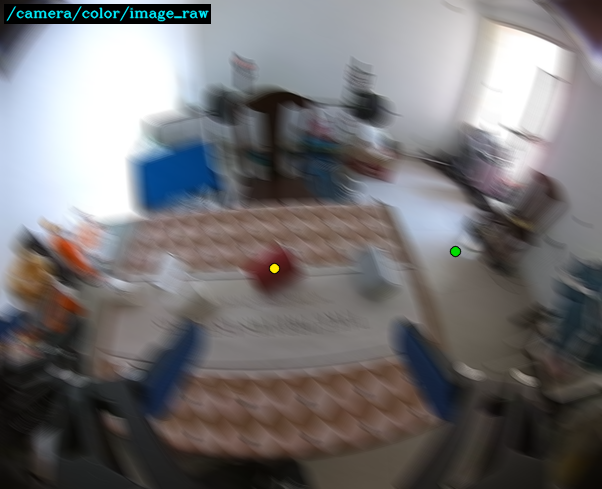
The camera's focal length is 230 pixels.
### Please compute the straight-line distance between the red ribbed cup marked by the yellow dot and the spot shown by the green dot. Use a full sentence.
The straight-line distance between the red ribbed cup marked by the yellow dot and the spot shown by the green dot is 172.8 centimetres.

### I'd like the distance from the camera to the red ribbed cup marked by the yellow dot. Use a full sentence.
Relative to the camera, the red ribbed cup marked by the yellow dot sits at a depth of 50.4 centimetres.

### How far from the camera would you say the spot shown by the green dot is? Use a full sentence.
The photo places the spot shown by the green dot at a depth of 160.1 centimetres.

